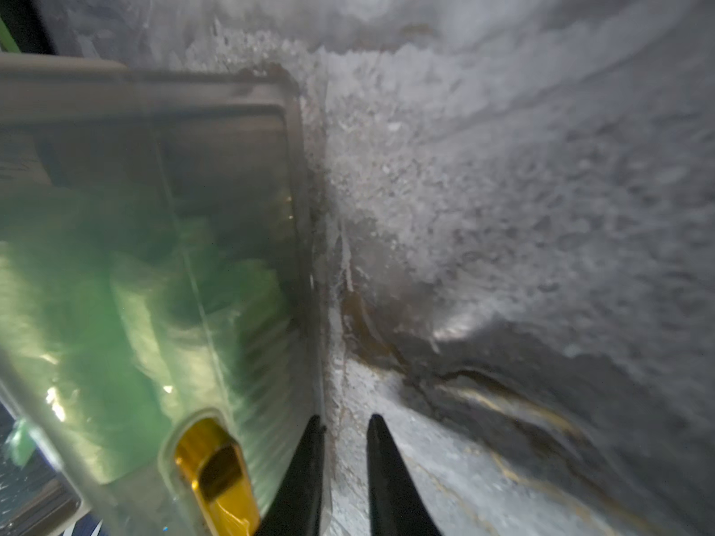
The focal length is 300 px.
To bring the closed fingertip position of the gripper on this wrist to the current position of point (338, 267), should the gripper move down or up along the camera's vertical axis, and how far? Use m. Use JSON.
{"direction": "up", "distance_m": 0.049}

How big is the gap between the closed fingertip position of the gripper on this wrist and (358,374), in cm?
2.0

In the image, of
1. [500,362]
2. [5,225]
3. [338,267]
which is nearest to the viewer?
[5,225]

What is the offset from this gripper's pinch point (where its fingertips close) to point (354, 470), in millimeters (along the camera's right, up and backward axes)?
(1, -37, -43)

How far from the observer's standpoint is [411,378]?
9.4 centimetres

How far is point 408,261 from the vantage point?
79mm

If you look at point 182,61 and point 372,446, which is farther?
point 182,61

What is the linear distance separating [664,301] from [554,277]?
15 millimetres

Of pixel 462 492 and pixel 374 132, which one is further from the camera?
pixel 462 492

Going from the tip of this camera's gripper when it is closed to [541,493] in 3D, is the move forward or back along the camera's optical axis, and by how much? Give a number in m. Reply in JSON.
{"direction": "back", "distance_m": 0.017}

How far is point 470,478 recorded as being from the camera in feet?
0.30

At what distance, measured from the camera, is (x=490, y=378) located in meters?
0.08

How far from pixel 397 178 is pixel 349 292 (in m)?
0.04

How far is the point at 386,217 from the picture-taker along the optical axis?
0.258ft

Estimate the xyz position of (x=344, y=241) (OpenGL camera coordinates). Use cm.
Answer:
(-0.4, 0.8, -9.1)

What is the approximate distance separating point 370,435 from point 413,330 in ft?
0.10

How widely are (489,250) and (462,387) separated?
0.04 metres

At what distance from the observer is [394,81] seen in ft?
0.21

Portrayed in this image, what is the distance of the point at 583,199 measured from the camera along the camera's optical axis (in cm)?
5.2

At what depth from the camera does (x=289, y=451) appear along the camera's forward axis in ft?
0.38

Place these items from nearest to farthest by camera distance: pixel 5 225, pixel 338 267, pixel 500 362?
pixel 5 225, pixel 500 362, pixel 338 267

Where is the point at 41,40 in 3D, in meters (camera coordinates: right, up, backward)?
(-0.232, 0.156, -0.209)

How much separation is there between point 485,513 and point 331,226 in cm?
9.5

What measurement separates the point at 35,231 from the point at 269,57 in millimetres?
68

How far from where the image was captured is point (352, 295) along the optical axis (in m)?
0.10

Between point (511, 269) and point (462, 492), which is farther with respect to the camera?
point (462, 492)

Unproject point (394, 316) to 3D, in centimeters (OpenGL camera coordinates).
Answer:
(1.1, -1.3, -8.9)
